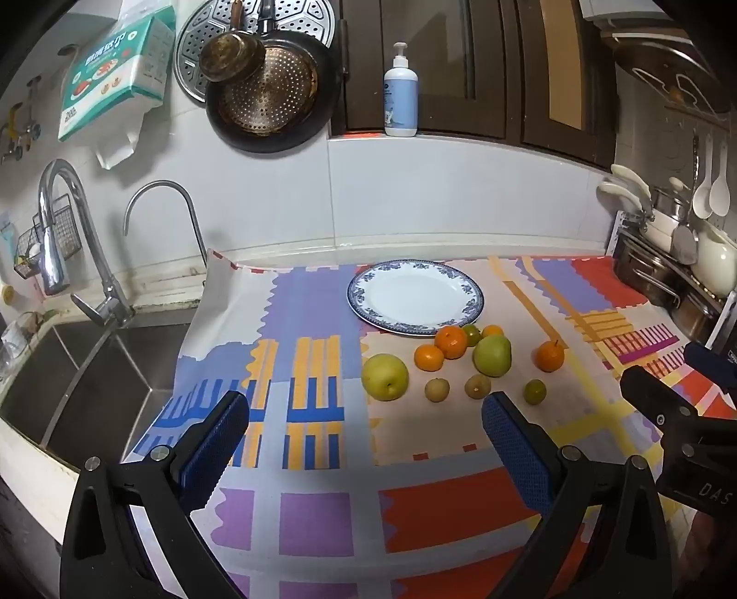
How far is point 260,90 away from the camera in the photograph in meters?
0.31

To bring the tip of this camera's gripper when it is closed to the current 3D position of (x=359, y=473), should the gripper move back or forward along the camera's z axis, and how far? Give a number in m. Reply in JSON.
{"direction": "forward", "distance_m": 0.098}

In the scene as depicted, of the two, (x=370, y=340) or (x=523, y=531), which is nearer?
(x=523, y=531)

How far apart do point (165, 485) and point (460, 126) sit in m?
0.63

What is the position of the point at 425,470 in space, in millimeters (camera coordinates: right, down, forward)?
(55, 144, 227)

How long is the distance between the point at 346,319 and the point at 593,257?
2.135 feet

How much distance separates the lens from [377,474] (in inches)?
8.92

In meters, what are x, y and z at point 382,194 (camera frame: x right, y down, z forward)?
(0.031, -0.213, 0.476)

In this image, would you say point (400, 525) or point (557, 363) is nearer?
point (400, 525)

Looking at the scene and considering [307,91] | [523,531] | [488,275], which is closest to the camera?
[523,531]

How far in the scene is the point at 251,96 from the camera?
31.1 cm

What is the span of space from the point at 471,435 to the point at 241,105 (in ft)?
1.76

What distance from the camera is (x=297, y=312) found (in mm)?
433

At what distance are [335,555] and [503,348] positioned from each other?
0.27 metres

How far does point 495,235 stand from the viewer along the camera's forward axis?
1.754 feet

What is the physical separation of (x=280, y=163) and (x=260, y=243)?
0.524 ft

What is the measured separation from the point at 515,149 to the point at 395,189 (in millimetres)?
270

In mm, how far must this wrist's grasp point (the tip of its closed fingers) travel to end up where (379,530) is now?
153

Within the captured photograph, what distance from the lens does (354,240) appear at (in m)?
0.53

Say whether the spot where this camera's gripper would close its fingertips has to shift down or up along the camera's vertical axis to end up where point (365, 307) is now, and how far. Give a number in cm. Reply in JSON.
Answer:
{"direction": "up", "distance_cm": 4.3}

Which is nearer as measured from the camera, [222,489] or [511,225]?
[222,489]

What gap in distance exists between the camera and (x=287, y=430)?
26.6cm

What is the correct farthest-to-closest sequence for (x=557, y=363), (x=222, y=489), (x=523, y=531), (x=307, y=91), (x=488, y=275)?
1. (x=488, y=275)
2. (x=307, y=91)
3. (x=557, y=363)
4. (x=222, y=489)
5. (x=523, y=531)

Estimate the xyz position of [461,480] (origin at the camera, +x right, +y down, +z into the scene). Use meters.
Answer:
(0.088, 0.152, 0.214)

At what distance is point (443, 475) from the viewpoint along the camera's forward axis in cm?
22.1

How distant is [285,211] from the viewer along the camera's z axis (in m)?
0.48

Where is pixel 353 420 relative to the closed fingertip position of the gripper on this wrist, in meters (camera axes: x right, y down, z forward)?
(-0.012, 0.076, 0.145)
